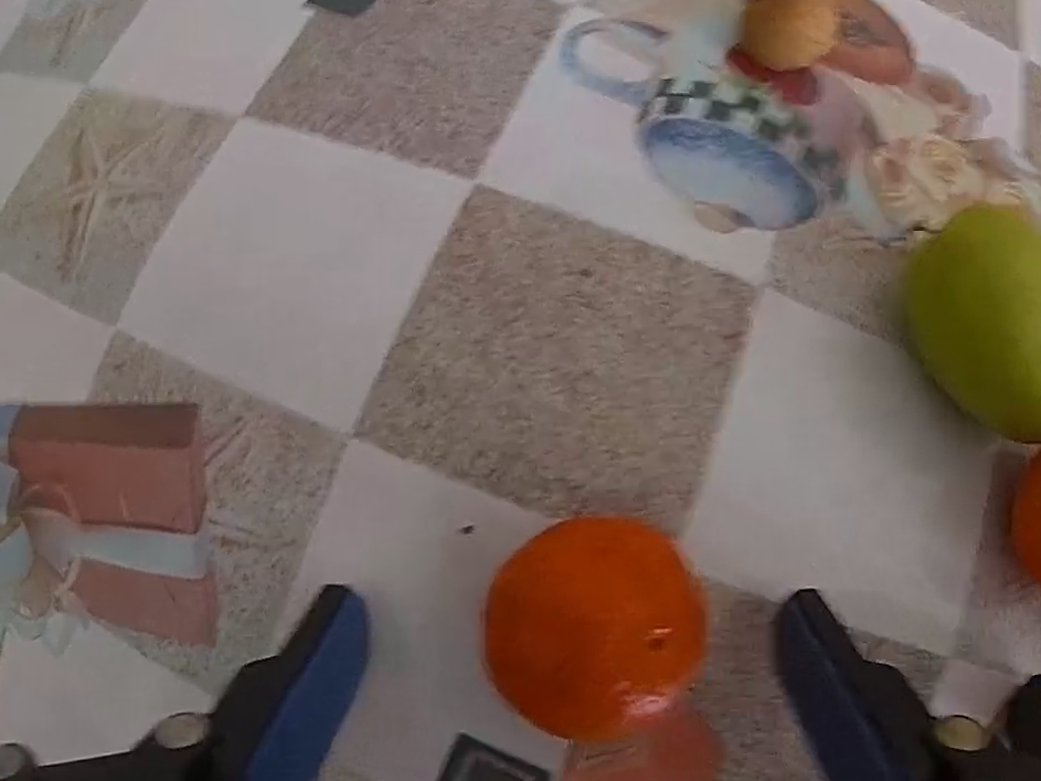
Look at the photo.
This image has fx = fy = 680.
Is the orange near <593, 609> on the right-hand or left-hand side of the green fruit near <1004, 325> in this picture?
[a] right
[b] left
b
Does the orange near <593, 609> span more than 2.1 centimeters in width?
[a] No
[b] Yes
b
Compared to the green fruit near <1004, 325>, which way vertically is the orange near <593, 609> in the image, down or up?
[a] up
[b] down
b
